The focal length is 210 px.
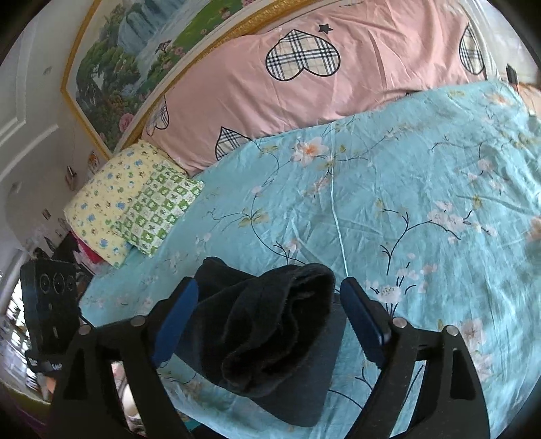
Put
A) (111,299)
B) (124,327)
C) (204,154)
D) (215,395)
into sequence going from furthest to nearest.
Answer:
(204,154)
(111,299)
(215,395)
(124,327)

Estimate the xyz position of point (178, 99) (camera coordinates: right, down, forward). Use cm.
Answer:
(-32.9, -45.1, 61.3)

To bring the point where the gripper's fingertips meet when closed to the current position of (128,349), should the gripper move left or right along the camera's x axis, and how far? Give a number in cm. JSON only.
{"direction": "left", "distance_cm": 5.2}

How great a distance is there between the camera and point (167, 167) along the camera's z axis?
0.773 meters

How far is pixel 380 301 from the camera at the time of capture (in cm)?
17.3

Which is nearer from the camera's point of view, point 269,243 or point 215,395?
point 215,395

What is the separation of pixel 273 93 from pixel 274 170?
24.4cm

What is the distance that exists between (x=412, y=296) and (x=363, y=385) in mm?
94

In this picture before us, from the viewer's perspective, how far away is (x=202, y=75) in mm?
543

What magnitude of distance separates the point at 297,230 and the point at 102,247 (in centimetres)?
71.7

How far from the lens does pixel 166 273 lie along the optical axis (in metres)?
0.499

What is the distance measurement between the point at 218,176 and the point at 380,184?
565 millimetres

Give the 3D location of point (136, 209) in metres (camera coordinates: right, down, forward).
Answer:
(-0.492, -0.046, 0.665)

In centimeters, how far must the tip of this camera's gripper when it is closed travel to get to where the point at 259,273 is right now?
21.1

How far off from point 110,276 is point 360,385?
857 mm

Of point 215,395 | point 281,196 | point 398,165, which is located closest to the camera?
point 215,395

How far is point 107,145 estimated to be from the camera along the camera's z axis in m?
1.211

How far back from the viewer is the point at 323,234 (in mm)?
302

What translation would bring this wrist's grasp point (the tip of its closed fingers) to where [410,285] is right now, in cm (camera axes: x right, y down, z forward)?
(13.9, 2.6, 3.4)

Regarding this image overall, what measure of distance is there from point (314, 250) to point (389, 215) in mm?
116

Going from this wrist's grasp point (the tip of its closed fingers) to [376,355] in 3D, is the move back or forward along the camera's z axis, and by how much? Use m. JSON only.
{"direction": "back", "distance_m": 0.066}

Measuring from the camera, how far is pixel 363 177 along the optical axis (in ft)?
1.068

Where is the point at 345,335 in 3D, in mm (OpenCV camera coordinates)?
(74, 110, 169)

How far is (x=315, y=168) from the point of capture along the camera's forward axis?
17.82 inches

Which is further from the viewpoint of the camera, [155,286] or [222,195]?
[222,195]

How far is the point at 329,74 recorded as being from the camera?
1.507 ft
